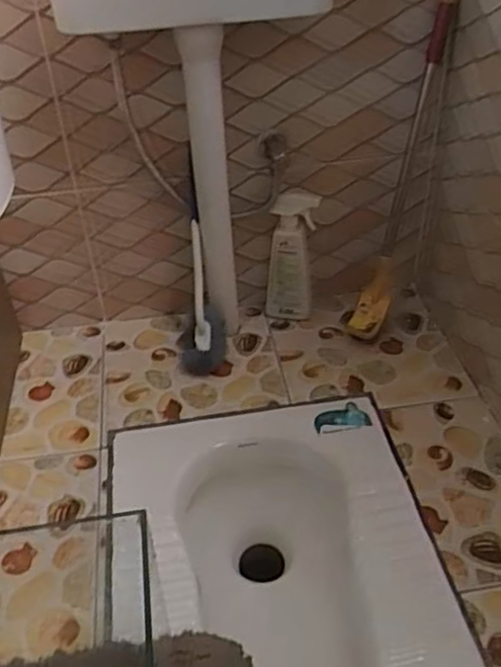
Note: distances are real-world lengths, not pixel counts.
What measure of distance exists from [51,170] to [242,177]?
11.96 inches

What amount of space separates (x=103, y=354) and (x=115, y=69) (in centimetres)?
48.1

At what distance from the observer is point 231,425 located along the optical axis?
1.008 metres

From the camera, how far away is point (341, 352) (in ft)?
3.675

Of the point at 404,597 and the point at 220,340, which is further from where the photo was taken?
the point at 220,340

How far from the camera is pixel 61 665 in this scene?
2.352 ft

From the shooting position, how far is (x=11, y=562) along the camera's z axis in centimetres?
84.1

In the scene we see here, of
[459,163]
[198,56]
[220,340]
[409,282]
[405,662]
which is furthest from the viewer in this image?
[409,282]

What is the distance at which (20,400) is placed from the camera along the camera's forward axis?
1063mm

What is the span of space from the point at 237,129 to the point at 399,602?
2.308 feet

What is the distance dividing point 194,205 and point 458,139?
432 millimetres

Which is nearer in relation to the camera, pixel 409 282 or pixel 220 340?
pixel 220 340

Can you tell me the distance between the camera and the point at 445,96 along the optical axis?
98.9 centimetres

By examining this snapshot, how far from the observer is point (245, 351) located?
1.138 meters

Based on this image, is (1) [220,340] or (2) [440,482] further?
(1) [220,340]

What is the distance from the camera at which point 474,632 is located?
769 millimetres

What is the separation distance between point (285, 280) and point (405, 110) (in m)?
0.343

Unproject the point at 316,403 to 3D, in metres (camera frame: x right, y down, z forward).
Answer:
(0.105, 0.111, 1.041)

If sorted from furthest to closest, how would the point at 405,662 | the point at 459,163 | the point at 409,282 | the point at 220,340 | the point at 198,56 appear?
the point at 409,282 > the point at 220,340 > the point at 459,163 > the point at 198,56 > the point at 405,662

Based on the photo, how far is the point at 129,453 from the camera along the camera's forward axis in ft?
3.309

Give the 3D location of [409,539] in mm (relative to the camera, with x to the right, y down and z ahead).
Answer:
(208, 268, 864)

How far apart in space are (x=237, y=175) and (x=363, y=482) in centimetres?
51.8

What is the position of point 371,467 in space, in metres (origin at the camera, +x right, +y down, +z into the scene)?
(0.172, 0.191, 0.938)
